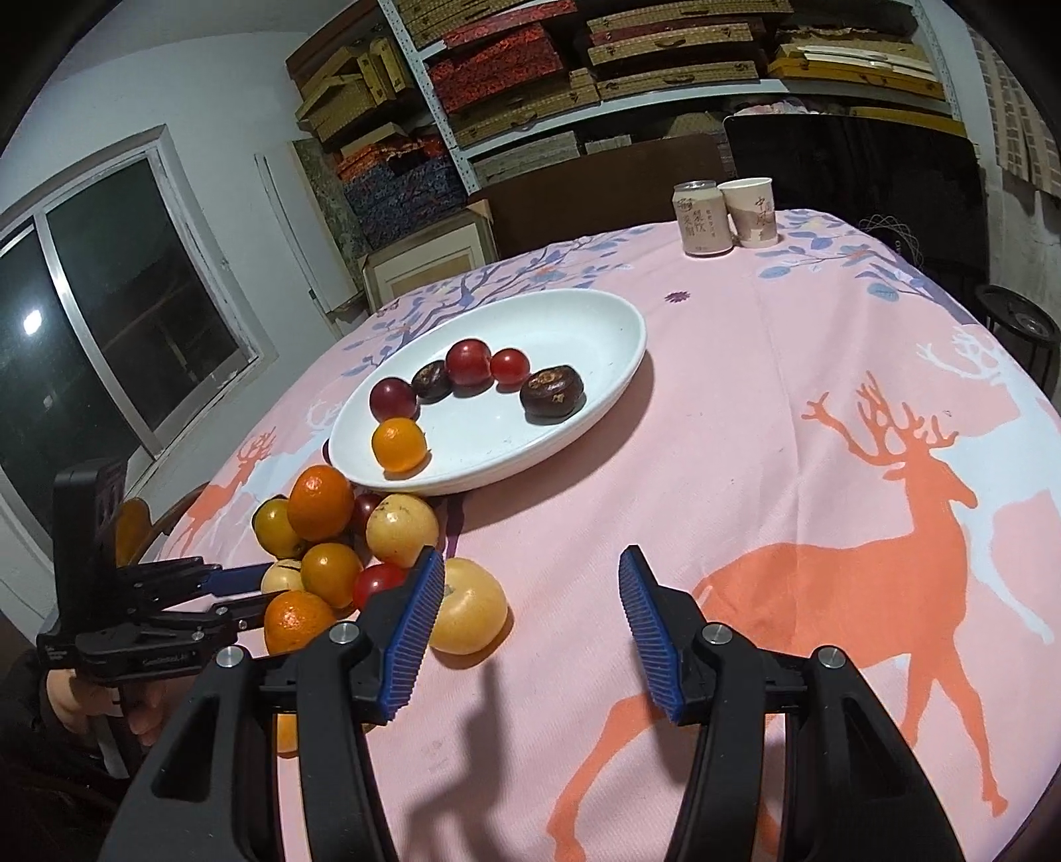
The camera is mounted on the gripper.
Trimming the picture from its right side, which would disappear sooner: the paper cup or the smooth yellow fruit @ (473,612)?
A: the paper cup
B: the smooth yellow fruit
=> A
In Hebrew reading order, which of the cherry tomato @ (469,357) or the paper cup would be read first?
A: the cherry tomato
B: the paper cup
=> B
Reading the image line by line, starting at the top like a page of text, which of the paper cup or the cherry tomato @ (469,357) comes later?
A: the paper cup
B: the cherry tomato
=> B
